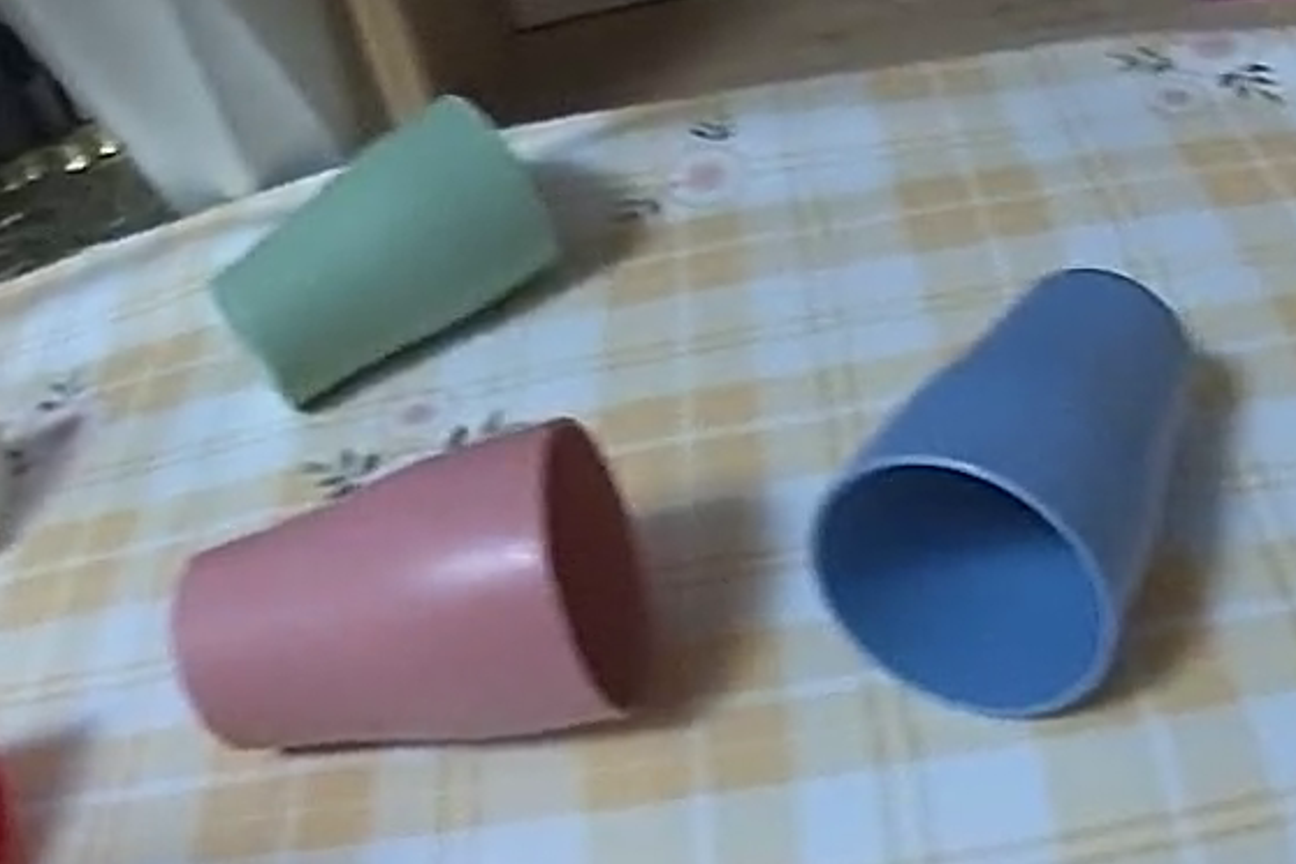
Is the pink cup at [460, 603] narrow enough relative to a 3 inches gripper opening? Yes
Toward the pink cup at [460, 603], how far does the blue cup at [988, 540] need to go in each camera direction: left/right, up/down, forward/back? I need it in inches. Left 4.7 inches, down 0.6 inches and back 1.8 inches
With the gripper fingers opening to 1 inch, is the blue cup at [988, 540] narrow enough to fit between them? No
